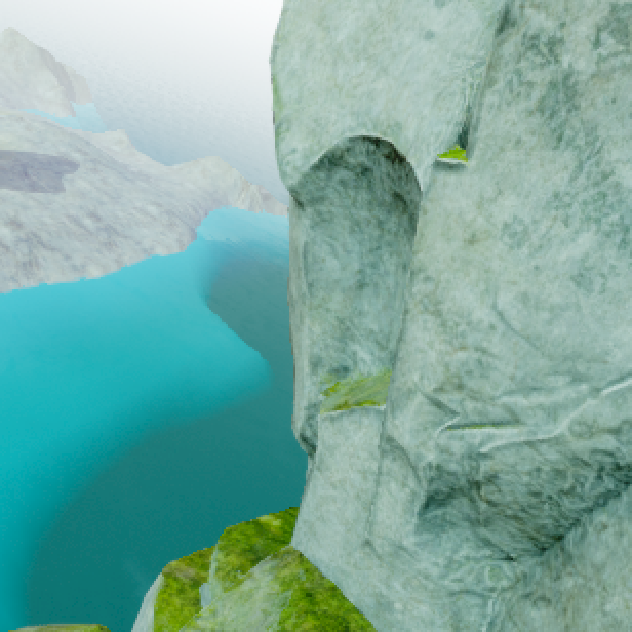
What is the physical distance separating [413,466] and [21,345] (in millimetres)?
38139

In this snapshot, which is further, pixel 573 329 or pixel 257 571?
pixel 257 571

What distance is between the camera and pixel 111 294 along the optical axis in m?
45.8

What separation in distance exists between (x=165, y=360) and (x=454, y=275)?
131ft

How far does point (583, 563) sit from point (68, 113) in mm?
91766

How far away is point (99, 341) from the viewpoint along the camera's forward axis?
41.5m

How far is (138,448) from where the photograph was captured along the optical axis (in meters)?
37.4

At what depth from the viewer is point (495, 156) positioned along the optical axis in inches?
122

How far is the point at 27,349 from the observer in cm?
3772

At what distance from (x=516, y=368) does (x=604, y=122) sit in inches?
42.2

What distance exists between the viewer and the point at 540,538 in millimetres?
3466

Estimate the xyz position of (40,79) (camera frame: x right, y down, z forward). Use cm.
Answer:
(-3268, -2686, 8690)

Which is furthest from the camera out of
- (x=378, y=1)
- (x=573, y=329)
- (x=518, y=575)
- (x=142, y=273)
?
(x=142, y=273)

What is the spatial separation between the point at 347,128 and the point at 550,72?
1559 millimetres

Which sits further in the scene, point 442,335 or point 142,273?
point 142,273

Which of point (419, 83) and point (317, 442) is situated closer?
point (419, 83)

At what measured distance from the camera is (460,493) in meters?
3.64

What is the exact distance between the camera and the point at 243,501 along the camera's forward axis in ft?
142

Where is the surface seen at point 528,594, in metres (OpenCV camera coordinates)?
(1.23, 1.61, 3.52)

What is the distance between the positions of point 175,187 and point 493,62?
65595mm

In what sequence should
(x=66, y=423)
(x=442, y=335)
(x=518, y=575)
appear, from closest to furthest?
(x=442, y=335)
(x=518, y=575)
(x=66, y=423)

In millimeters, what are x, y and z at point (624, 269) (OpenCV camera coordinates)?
(1217, -160, 2637)

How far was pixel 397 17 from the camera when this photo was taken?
4024mm
